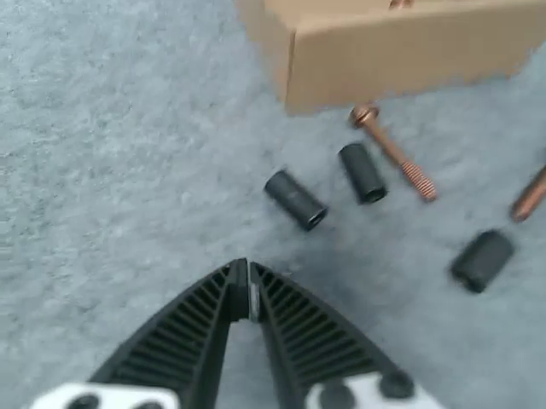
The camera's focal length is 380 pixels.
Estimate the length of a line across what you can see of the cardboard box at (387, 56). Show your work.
Actual size: about 19.3 cm
Endpoints: (264, 56), (528, 56)
Size in pixels = 528 - 264 = 264 px
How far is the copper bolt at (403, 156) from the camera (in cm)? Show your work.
Actual size: about 7.1 cm
Endpoints: (356, 106), (435, 190)
Size in pixels = sqrt((435 - 356)^2 + (190 - 106)^2) = 115 px
Distance = focal length * actual size / size in pixels = 380 * 7.1 / 115 = 23.5 cm
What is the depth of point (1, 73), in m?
0.263
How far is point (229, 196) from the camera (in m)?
0.224
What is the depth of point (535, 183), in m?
0.232
